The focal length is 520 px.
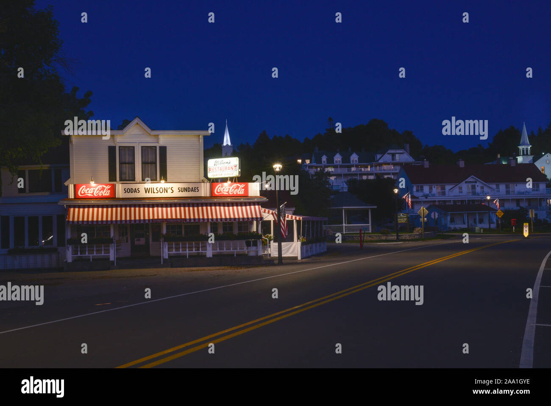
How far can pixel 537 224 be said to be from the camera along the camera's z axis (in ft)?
246

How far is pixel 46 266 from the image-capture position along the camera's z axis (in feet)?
96.6

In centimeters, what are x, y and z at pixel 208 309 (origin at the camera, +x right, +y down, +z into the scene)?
(-169, 266, 1298)

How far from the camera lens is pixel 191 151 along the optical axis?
1230 inches

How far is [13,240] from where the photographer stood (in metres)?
29.8

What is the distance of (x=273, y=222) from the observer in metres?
37.8

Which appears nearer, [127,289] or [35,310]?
[35,310]

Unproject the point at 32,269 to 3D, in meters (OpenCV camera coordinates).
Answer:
(-13.56, 3.71, 28.83)

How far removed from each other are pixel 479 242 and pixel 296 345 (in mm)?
41826

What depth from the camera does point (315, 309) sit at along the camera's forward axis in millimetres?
12336

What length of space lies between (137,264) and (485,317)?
20658 millimetres

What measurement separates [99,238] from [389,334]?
22.0 meters

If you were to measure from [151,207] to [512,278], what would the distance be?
1896 cm

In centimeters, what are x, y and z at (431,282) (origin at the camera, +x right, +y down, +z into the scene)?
(522, 267, 1731)

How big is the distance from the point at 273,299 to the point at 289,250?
774 inches

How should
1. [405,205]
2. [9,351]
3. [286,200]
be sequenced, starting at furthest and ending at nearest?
1. [405,205]
2. [286,200]
3. [9,351]

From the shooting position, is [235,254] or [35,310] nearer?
[35,310]

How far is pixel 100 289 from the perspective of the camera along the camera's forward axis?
62.5ft

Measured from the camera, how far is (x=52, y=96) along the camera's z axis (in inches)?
924

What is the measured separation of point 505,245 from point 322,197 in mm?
25212

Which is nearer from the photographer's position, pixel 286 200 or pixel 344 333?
pixel 344 333

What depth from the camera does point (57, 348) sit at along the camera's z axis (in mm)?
9008

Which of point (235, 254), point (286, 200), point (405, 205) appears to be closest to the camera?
point (235, 254)
